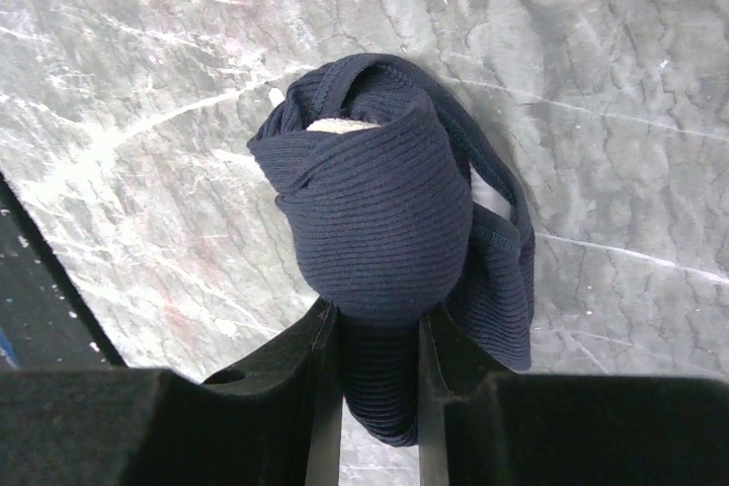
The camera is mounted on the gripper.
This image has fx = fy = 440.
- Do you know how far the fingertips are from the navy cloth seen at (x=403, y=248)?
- Around 51 mm
